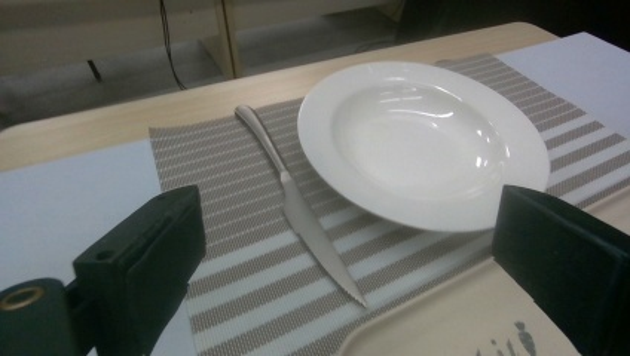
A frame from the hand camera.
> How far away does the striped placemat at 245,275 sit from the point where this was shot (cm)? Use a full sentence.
In this image, the depth of the striped placemat at 245,275 is roughly 22 cm.
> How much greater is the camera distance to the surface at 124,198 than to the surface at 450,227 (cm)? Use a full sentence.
With the surface at 450,227 set to zero depth, the surface at 124,198 sits at 4 cm.
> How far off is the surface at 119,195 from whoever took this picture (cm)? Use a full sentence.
The surface at 119,195 is at a depth of 26 cm.
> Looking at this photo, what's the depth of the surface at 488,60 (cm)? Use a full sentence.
The distance between the lens and the surface at 488,60 is 43 cm.
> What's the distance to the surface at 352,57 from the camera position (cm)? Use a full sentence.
Relative to the camera, the surface at 352,57 sits at a depth of 46 cm.
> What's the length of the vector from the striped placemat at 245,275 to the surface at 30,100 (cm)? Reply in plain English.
Straight-line distance, the striped placemat at 245,275 to the surface at 30,100: 159 cm.
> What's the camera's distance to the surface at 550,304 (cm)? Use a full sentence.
In camera coordinates, the surface at 550,304 has a depth of 7 cm.
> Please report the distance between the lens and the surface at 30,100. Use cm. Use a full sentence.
The z-distance from the camera to the surface at 30,100 is 130 cm.
